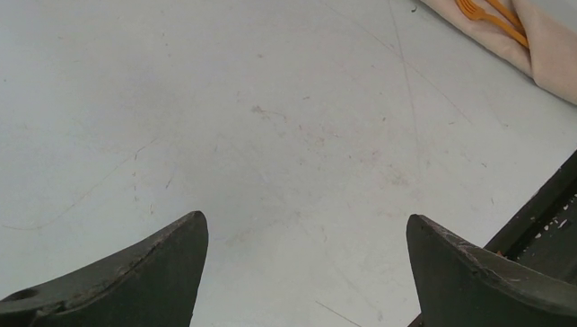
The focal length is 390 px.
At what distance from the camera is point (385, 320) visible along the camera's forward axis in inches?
13.79

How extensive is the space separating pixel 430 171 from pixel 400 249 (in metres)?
0.09

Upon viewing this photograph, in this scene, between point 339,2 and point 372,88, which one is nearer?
point 372,88

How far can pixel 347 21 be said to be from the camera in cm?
47.6

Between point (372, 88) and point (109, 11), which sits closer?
point (372, 88)

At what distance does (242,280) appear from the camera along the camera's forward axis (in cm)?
36.6

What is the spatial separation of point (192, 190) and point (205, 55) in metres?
0.16

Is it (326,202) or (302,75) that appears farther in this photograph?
(302,75)

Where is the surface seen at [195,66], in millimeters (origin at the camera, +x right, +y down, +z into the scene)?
(-107, -111, 453)

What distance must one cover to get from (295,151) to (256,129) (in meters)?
0.05

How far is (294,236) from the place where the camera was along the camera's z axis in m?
0.38

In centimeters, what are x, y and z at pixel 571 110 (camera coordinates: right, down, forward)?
(32.8, -6.2, 42.9)

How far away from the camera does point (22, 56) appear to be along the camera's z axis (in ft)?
1.50

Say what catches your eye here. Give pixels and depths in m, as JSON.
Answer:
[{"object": "orange fork", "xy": [482, 15], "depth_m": 0.452}]

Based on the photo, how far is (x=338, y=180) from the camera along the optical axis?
1.317ft

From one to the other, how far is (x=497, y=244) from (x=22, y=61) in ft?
1.82

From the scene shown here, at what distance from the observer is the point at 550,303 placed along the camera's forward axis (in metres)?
0.06

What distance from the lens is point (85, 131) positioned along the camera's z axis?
424 millimetres
